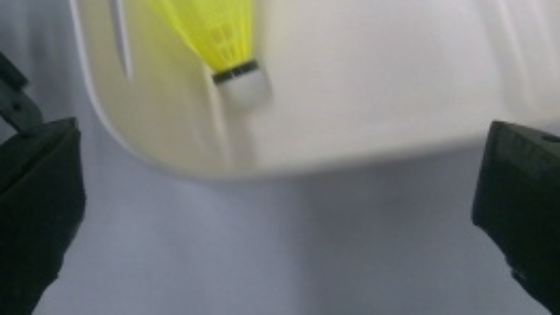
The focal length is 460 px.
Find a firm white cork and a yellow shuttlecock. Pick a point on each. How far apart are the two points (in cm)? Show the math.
Firm white cork: at (241, 84), depth: about 25.2 cm
Yellow shuttlecock: at (220, 11), depth: about 25.4 cm
Offset across the image: about 4.2 cm
Depth offset = 25.4 - 25.2 = 0.2 cm
Total distance = sqrt(offset across the image^2 + depth offset^2) = sqrt(4.2^2 + 0.2^2) = 4.2 cm
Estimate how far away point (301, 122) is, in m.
0.28
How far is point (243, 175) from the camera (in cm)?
26.2
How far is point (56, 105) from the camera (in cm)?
28.0
